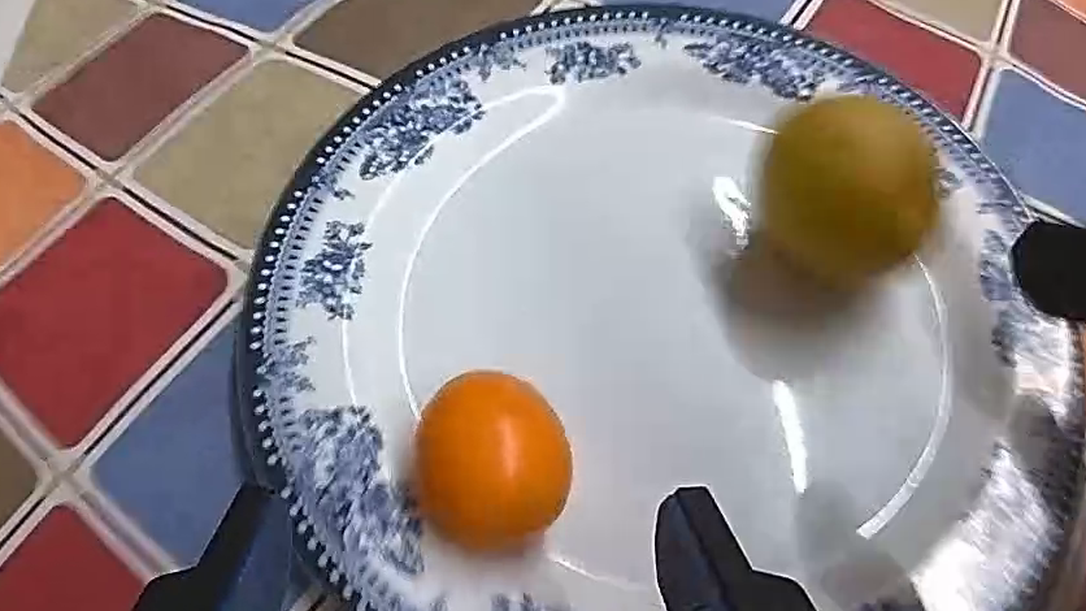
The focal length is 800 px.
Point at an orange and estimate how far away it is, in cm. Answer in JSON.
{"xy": [492, 447], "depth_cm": 14.9}
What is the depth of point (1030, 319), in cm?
17.2
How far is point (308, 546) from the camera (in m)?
0.16
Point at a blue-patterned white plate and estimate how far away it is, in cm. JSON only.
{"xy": [535, 207], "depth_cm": 21.4}
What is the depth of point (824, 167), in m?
0.17
